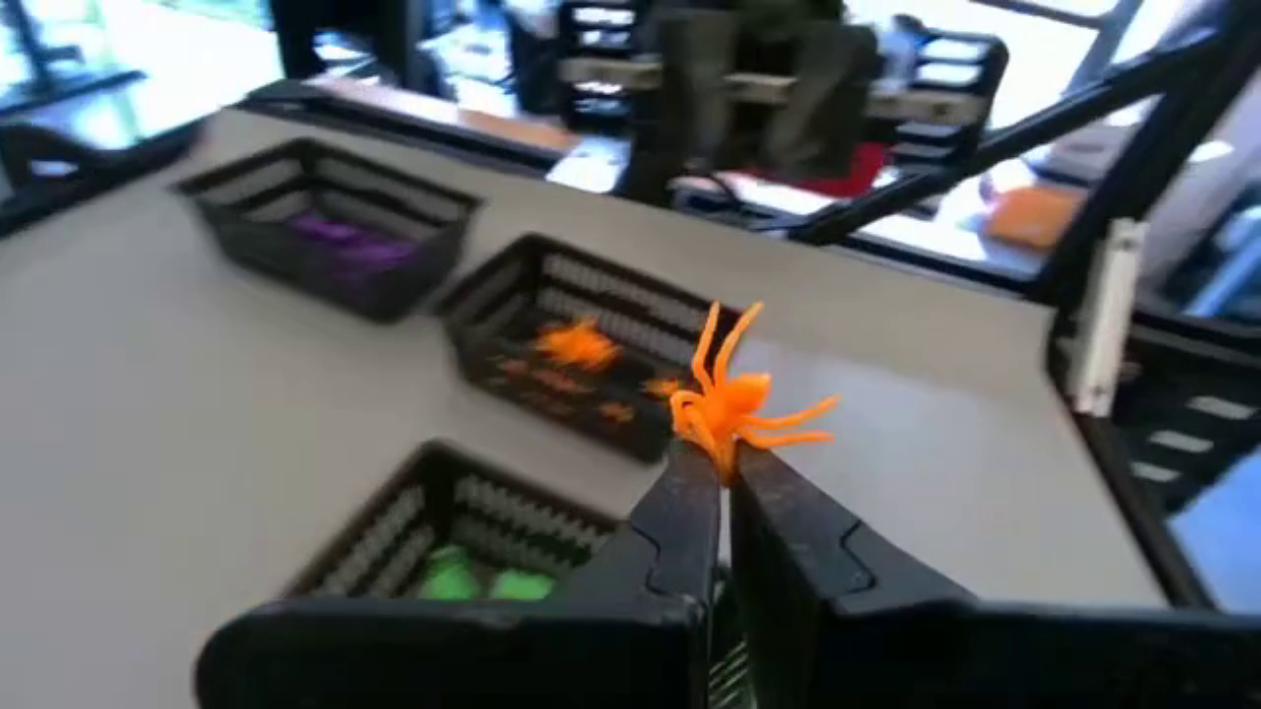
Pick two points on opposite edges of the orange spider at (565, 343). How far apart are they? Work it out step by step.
Actual size ~ 5.0 cm
Edges: (534, 343), (613, 343)
Apparent size = 613 - 534 = 79 px
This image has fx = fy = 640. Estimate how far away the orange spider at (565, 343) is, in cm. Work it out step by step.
Depth = focal length * actual size / apparent size = 640 * 5.0 / 79 = 40.5 cm
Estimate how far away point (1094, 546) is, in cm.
36.7
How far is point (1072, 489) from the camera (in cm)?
40.3
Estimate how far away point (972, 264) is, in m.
0.575
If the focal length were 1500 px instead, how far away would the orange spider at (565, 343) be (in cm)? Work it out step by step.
Depth = focal length * actual size / apparent size = 1500 * 5.0 / 79 = 94.9 cm
